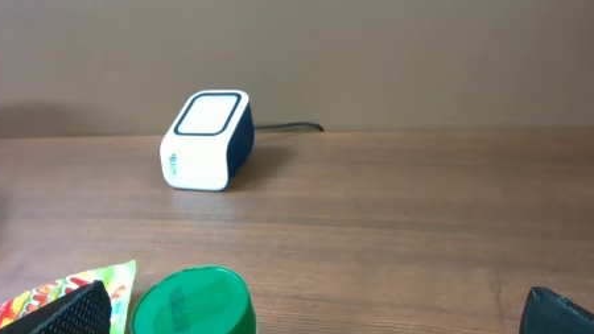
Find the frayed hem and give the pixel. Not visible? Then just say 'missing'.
missing
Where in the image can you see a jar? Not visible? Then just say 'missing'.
(194, 329)
